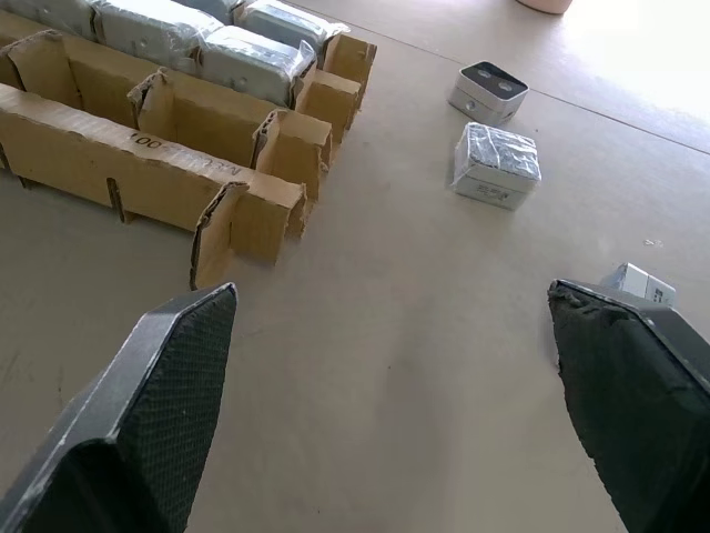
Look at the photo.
Prompt: Guess how far the spot at 571,393 is from the lens. Answer in a sentence.
Response: It's roughly 88 mm from the lens.

Prompt: Say the depth of the spot at 345,489. Tell me briefly.
Response: About 145 mm from the camera.

Prompt: which one closer to camera, the spot at 473,353 or the spot at 184,163? Answer in a sentence.
Response: I'd say the spot at 184,163.

Prompt: What's nearer the camera in this picture, the spot at 495,183 or the spot at 80,98? Answer in a sentence.
Response: The spot at 80,98 is nearer.

Prompt: The spot at 643,395 — depth? Tell me briefly.
Response: 66 mm.

